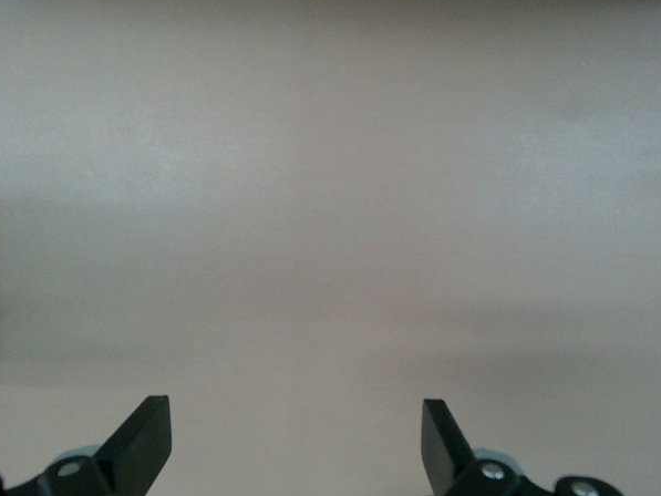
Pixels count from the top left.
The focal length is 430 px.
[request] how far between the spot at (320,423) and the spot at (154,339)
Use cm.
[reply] That's roughly 24.9 cm.
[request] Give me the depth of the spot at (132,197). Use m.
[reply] 0.556 m.
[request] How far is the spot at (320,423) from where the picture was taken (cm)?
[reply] The camera is 57.3 cm from the spot at (320,423).
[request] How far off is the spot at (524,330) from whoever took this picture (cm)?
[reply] The spot at (524,330) sits about 56.5 cm away.
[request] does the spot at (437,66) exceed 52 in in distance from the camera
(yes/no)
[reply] No
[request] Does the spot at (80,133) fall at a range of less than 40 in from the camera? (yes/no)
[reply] Yes
